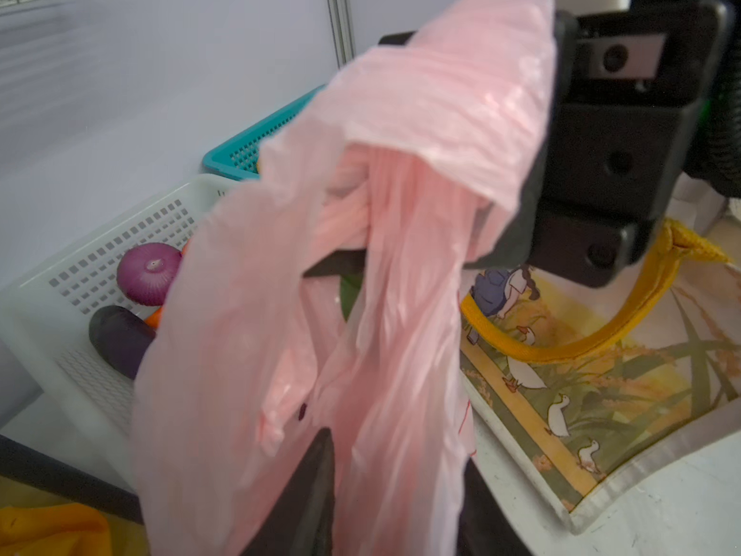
Q: So in this shot, is the white tote right or left of the purple onion?
A: right
Q: The white tote stays where it is. Does the purple onion need to move up or down in the image to get there?
A: down
Q: Which way does the purple onion need to move relative to the camera to reach the white tote, farther or closer?
A: closer
